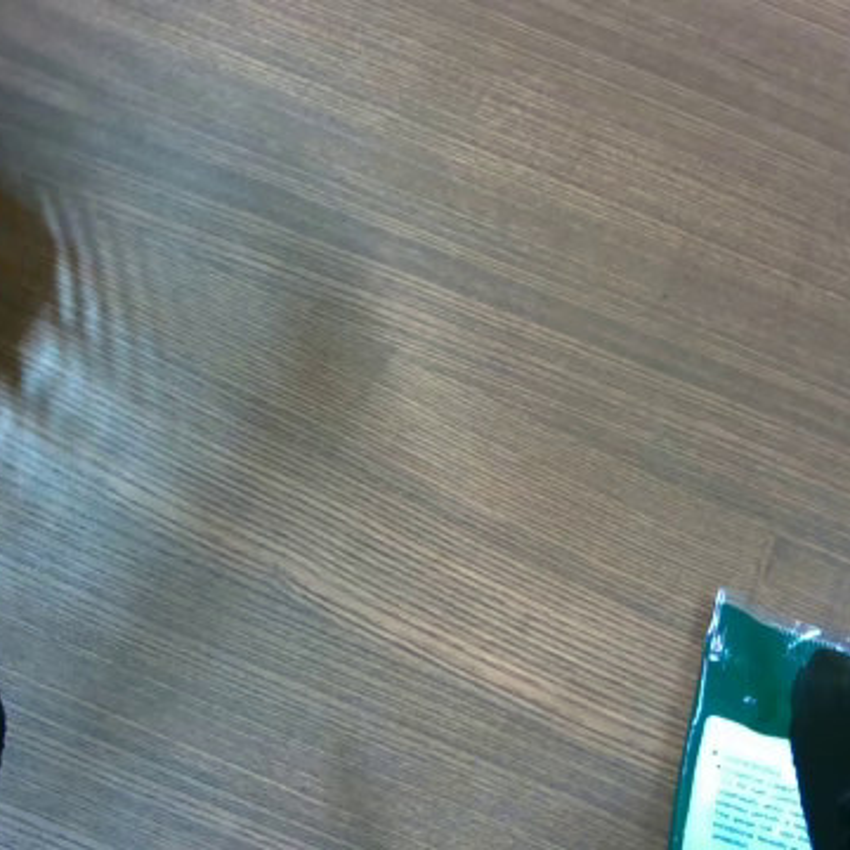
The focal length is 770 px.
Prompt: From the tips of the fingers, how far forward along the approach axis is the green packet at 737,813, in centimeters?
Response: About 10.3 centimeters along the axis.

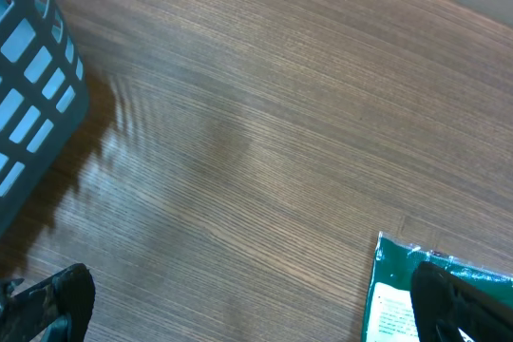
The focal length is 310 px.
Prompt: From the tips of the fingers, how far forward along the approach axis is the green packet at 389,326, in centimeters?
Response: About 10.3 centimeters along the axis.

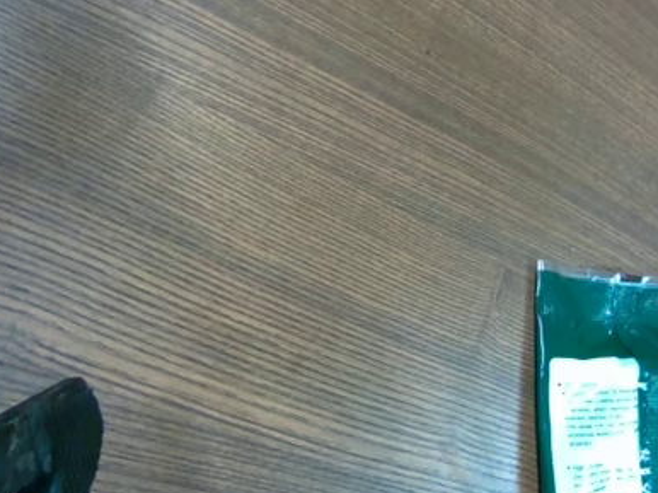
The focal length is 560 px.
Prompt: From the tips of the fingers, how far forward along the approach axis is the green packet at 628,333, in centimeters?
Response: About 15.4 centimeters along the axis.

